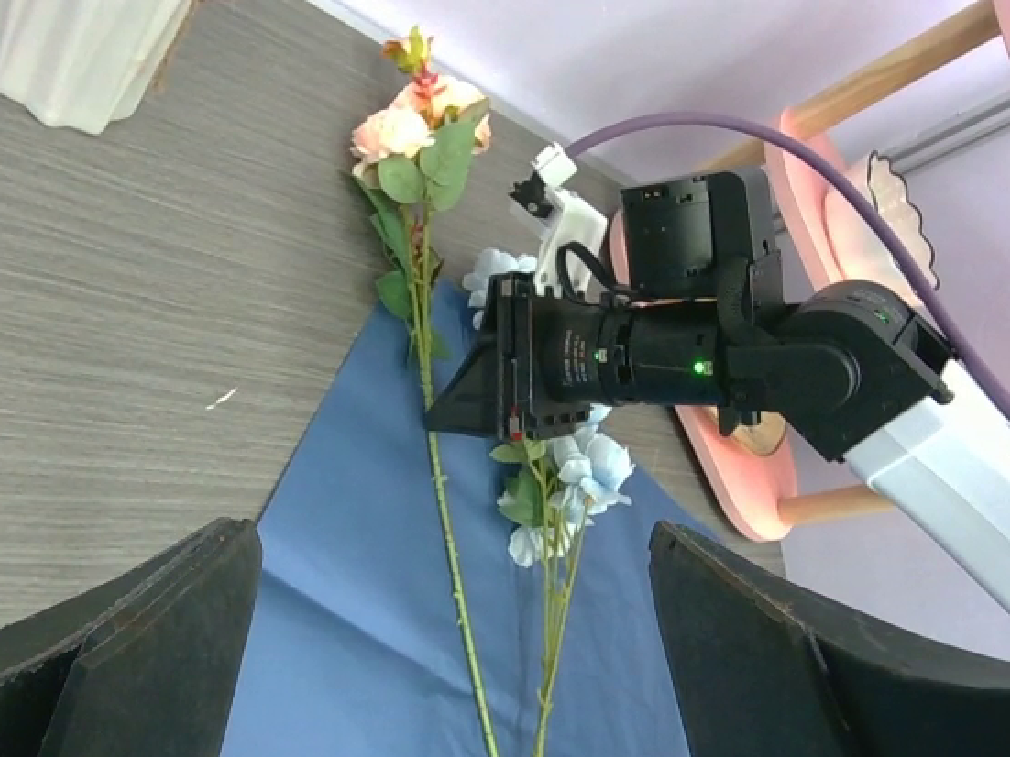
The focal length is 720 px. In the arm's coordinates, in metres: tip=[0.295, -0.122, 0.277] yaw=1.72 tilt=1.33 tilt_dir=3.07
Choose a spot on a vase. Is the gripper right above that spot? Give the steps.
Vase: pixel (77, 63)
Spot straight below the gripper: (85, 638)
Gap right in the picture: about -0.065 m
Gap up in the picture: about 0.258 m
Picture right, in the arm's axes = (cos(yaw), sin(yaw)) = (cos(1.72), sin(1.72)) = (-0.149, 0.989)
Picture up, in the arm's axes = (-sin(yaw), cos(yaw)) = (-0.989, -0.149)
Move = gap right * picture right + gap up * picture up = -0.065 * (-0.149, 0.989) + 0.258 * (-0.989, -0.149) = (-0.245, -0.103) m
Target = tip + move = (0.295, -0.122) + (-0.245, -0.103) = (0.050, -0.225) m
Distance to move = sqrt((-0.245)^2 + (-0.103)^2) = 0.266 m
Lined up (within 0.02 m)? 0.266 >= 0.02, so no
